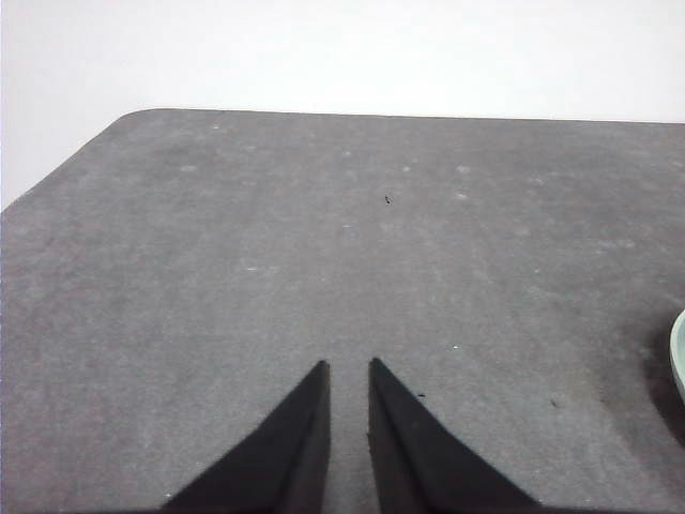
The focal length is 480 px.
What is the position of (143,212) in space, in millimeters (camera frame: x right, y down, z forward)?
(-187, -41, 441)

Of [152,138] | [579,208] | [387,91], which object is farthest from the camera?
[387,91]

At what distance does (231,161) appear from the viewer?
55.0 centimetres

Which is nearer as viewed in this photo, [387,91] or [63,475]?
[63,475]

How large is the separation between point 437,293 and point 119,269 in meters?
0.236

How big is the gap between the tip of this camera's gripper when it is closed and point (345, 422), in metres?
0.142

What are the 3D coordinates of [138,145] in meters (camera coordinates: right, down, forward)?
(-0.252, -0.134, 0.580)

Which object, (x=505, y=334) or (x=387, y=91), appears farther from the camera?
(x=387, y=91)

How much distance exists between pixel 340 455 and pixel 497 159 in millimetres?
448

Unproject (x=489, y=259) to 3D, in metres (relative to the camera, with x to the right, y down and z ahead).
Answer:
(0.113, 0.002, 0.394)

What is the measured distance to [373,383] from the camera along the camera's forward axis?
107 mm

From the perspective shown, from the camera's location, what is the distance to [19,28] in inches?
24.84

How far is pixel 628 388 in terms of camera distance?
281 millimetres

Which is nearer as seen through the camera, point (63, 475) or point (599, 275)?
point (63, 475)

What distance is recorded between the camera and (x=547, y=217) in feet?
1.505

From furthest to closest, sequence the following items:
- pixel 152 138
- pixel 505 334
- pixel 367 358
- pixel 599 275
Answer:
pixel 152 138 → pixel 599 275 → pixel 505 334 → pixel 367 358

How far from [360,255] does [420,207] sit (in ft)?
0.356

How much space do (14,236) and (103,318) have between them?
15.2cm

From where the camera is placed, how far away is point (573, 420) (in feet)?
0.857

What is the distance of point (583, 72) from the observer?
2.287 ft

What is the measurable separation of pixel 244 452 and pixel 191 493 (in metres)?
0.012

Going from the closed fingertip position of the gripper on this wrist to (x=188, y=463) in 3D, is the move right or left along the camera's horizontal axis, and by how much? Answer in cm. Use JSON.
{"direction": "left", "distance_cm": 7.8}

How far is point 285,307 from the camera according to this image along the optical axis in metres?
0.332

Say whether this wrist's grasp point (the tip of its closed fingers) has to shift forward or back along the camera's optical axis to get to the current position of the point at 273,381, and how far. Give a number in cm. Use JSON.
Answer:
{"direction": "forward", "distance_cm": 15.3}

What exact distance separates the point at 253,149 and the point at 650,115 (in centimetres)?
59.6

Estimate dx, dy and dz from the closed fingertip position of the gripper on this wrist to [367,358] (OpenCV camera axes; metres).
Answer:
(0.009, 0.031, 0.171)

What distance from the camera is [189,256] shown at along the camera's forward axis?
381 mm
